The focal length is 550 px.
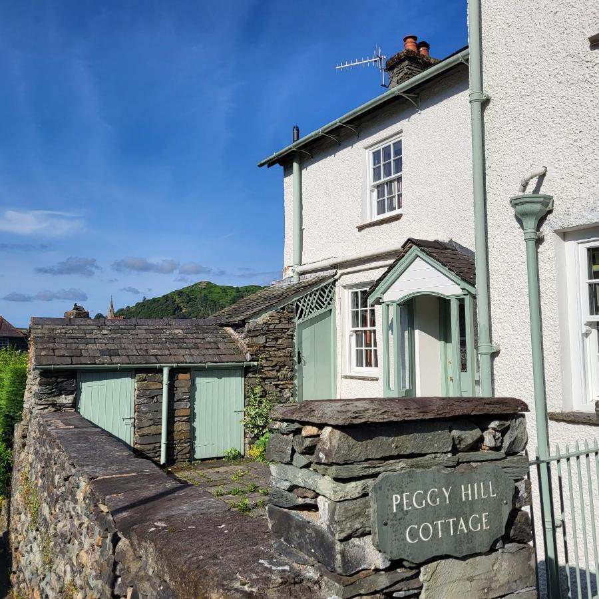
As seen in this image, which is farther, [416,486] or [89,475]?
[89,475]

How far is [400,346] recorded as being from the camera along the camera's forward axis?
8367 mm

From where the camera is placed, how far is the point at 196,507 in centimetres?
332

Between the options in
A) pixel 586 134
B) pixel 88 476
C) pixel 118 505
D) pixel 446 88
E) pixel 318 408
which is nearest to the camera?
pixel 318 408

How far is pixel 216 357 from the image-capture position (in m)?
10.4

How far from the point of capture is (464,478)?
245 cm

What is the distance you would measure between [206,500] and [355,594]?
1.54 metres

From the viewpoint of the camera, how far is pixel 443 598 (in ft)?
7.77

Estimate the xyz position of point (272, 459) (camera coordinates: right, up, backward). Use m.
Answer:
(-0.13, -0.75, -2.60)

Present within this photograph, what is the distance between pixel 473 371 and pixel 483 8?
14.4 feet

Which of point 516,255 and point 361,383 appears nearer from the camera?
point 516,255

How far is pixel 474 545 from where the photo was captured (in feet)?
7.97

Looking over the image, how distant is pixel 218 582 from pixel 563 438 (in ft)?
14.1

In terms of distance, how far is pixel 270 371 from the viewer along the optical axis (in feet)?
35.3

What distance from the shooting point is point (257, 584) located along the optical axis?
7.19 ft

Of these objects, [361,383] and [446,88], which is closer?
[446,88]

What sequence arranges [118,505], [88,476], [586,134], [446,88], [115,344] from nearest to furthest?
[118,505], [88,476], [586,134], [446,88], [115,344]

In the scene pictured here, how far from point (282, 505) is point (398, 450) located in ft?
2.00

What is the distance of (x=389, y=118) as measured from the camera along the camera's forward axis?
948 cm

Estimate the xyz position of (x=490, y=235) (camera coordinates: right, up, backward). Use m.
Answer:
(2.14, 0.71, -6.18)

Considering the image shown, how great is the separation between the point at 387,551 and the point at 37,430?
6.82 meters

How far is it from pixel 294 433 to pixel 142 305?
48477 mm

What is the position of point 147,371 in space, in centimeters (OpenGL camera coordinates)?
(-271, -129, -985)
